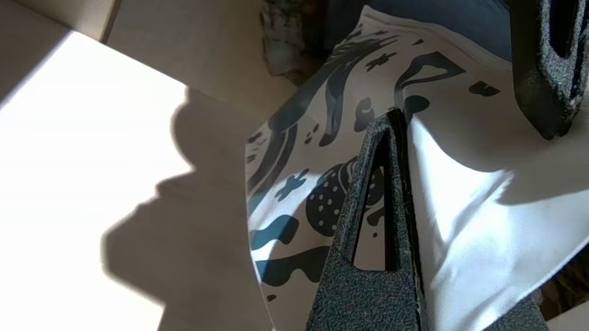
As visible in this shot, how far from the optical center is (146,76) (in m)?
0.313

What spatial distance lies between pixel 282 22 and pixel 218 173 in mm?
1505

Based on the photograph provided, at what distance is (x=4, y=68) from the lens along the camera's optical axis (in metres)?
0.269

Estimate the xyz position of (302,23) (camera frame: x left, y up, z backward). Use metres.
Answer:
(-0.033, 0.523, -1.722)

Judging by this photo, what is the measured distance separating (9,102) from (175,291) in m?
0.128

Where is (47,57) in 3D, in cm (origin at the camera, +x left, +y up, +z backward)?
(13.8, 6.2, -28.5)

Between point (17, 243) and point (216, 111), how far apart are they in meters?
0.142

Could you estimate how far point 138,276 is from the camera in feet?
0.773

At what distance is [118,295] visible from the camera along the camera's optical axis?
0.743ft

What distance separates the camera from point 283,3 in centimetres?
175.6

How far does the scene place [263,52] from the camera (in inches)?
65.60

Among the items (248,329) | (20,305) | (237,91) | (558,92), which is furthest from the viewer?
(237,91)

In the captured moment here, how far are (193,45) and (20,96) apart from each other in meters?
1.297

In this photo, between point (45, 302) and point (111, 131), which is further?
point (111, 131)

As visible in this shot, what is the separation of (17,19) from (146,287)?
6.97 inches

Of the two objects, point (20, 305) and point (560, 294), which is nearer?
point (20, 305)

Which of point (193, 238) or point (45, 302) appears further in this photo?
point (193, 238)

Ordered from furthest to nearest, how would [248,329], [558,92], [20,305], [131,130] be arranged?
[131,130]
[248,329]
[20,305]
[558,92]

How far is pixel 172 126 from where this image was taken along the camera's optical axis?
0.983ft

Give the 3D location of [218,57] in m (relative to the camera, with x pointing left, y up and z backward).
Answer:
(0.235, 0.345, -1.530)

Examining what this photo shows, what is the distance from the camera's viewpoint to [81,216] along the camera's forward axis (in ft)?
0.790

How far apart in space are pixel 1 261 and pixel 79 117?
8.8 centimetres

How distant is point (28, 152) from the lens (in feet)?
0.812
